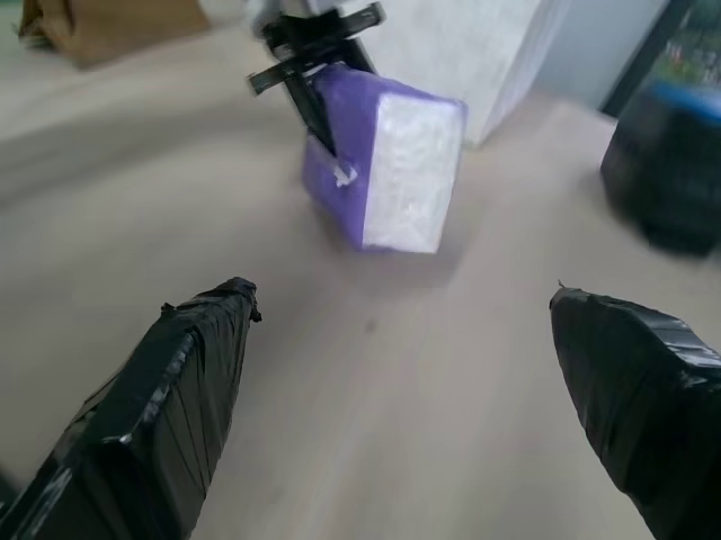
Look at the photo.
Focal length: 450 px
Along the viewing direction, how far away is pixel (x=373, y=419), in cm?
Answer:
roughly 23.4 cm
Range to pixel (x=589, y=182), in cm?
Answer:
roughly 49.6 cm
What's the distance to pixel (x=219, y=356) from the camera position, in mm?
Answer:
roughly 80 mm
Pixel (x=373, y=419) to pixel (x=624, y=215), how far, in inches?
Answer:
roughly 14.5 in
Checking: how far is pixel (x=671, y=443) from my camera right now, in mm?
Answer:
roughly 63 mm
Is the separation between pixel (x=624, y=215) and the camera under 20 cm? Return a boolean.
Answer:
false
